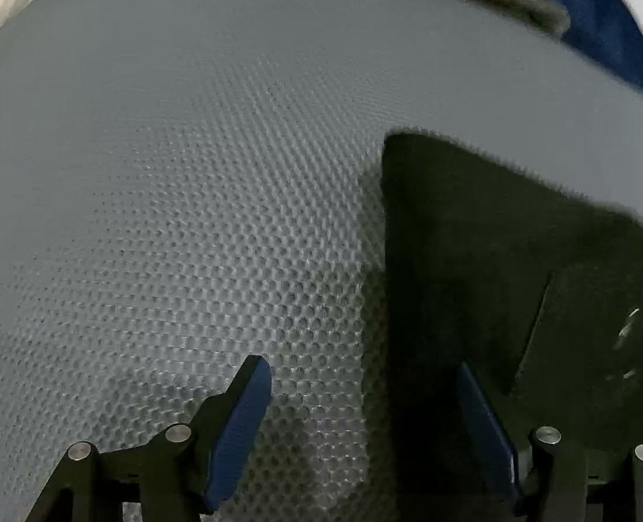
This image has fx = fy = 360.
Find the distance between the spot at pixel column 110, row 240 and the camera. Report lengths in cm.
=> 15.5 centimeters
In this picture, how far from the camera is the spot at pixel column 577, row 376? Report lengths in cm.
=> 11.7 centimeters
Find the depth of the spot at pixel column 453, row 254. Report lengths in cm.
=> 13.2 centimeters
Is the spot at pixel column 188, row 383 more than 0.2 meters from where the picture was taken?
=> no
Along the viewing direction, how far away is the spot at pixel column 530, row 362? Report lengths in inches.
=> 4.6 inches
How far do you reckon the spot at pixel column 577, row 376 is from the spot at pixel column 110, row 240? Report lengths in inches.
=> 8.7 inches
